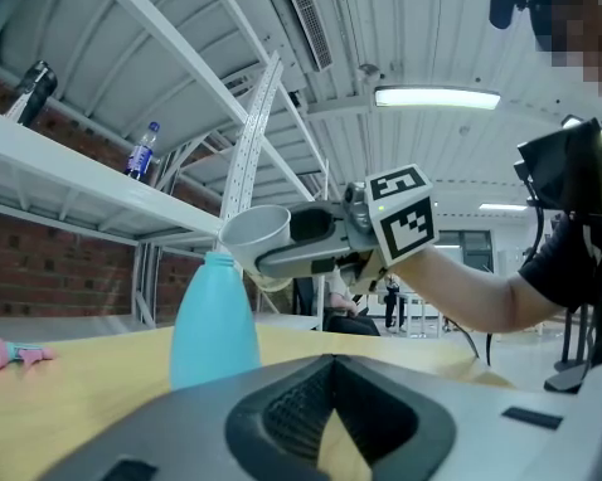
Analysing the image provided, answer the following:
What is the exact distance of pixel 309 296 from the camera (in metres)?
1.663

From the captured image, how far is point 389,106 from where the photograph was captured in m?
1.492

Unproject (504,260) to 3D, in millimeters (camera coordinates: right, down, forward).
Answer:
(4698, 323, 2912)

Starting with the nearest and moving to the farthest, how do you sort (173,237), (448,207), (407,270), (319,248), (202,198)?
(319,248) < (407,270) < (173,237) < (202,198) < (448,207)

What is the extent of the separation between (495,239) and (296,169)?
5307 mm

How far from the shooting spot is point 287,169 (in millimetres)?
952

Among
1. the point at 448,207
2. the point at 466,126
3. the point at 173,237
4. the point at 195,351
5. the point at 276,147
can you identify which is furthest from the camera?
the point at 448,207

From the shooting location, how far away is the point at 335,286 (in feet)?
5.033

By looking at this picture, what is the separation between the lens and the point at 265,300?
5.305ft

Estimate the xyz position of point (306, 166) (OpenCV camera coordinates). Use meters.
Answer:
(0.036, -0.615, 1.562)

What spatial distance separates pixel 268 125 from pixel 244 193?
0.767 metres

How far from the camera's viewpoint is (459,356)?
214 millimetres

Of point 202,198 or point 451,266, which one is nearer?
point 451,266

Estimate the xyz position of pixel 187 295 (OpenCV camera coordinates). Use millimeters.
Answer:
(-93, 41, 142)

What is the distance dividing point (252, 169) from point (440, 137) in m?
2.667

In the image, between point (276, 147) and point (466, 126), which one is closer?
point (276, 147)

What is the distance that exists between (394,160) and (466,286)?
3109 mm

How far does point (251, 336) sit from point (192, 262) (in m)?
1.164

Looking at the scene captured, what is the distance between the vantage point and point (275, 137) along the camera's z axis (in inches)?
50.28

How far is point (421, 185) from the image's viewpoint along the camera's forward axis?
15.1 centimetres

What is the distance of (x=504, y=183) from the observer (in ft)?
7.747

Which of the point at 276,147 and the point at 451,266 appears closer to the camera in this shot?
the point at 451,266

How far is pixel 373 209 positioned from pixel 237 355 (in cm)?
16.7
